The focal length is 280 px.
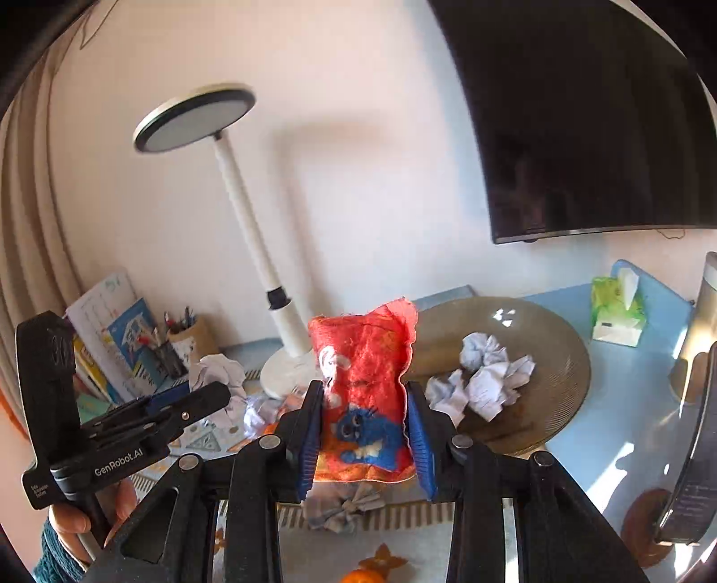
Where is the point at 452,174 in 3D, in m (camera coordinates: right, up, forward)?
(0.149, 0.236, 0.392)

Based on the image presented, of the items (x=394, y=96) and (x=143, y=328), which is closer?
(x=394, y=96)

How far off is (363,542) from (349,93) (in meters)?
0.592

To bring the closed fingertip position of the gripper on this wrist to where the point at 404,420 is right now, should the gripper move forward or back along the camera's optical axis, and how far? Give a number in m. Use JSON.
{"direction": "back", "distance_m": 0.022}

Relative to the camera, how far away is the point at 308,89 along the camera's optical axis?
0.329m

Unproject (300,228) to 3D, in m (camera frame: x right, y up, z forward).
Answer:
(-0.106, 0.155, 0.455)

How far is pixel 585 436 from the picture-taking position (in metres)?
0.220

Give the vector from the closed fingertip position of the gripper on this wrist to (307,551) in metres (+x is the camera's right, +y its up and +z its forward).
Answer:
(-0.057, -0.202, 0.076)

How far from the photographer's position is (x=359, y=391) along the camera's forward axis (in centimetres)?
10.6

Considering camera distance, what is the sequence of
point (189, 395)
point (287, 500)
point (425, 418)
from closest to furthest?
point (287, 500) → point (425, 418) → point (189, 395)

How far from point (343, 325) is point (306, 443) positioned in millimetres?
55

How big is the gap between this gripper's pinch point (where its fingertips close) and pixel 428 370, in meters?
0.279

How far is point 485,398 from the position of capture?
0.865 ft

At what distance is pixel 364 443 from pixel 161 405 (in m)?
0.171

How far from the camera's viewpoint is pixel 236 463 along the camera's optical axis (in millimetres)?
64

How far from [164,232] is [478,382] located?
2.071ft

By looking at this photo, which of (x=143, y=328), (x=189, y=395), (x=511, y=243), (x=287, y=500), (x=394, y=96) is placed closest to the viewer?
(x=287, y=500)

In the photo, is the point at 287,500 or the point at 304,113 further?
the point at 304,113

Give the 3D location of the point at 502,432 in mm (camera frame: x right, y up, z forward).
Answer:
(162, -132, 271)

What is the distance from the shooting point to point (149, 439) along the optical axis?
98 mm

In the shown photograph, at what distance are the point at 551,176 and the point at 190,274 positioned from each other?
2.246 ft

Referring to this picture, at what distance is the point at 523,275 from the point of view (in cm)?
47.2

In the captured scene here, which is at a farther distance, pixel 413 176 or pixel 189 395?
pixel 413 176

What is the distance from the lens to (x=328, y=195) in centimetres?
42.5

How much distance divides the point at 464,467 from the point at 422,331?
33.9 cm

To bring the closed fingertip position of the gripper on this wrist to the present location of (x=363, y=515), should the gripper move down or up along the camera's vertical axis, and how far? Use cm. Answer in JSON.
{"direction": "down", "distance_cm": 16.7}

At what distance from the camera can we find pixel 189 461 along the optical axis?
64 mm
